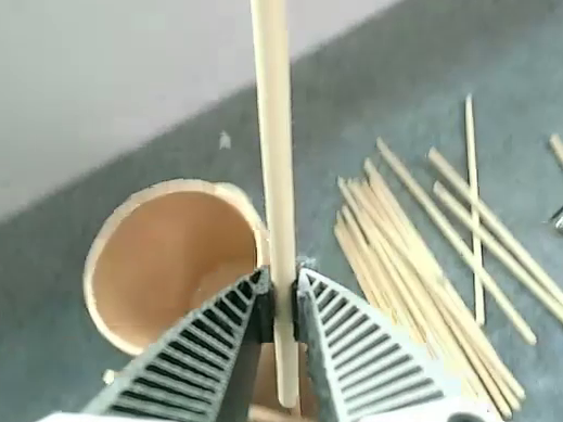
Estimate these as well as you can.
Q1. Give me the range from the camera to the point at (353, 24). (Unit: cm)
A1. 46.6

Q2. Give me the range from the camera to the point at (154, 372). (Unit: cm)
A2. 9.3

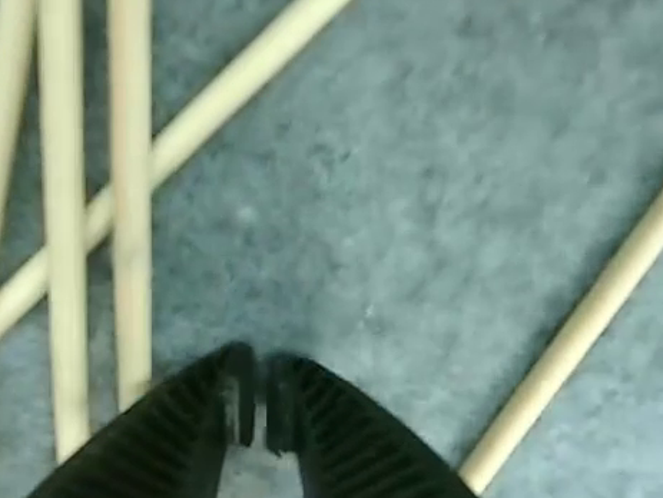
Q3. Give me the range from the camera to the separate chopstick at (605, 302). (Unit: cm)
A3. 12.7

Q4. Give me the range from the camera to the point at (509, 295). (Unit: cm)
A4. 12.9

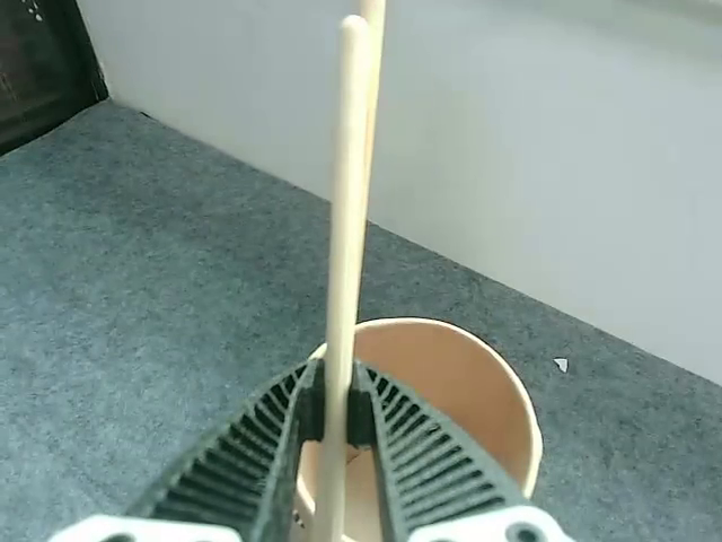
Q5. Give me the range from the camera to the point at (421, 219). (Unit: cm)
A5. 43.9

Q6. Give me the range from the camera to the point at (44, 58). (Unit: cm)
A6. 56.2

